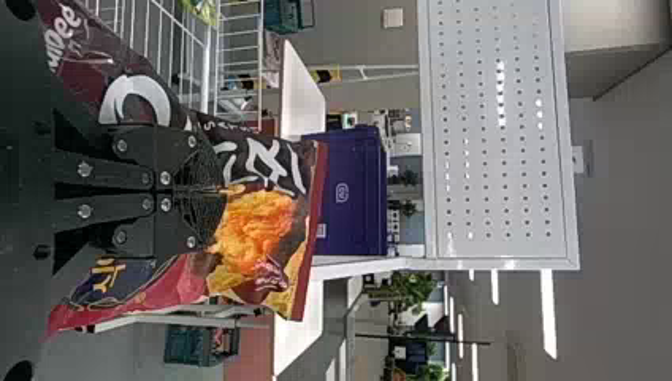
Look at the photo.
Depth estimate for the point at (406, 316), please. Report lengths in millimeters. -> 8080
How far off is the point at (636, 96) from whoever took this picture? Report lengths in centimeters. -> 219.4
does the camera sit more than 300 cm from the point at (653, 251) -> nope
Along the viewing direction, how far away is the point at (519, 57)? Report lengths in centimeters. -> 46.1
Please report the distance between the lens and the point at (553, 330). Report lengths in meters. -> 3.327
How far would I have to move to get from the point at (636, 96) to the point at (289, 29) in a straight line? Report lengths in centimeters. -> 222.8
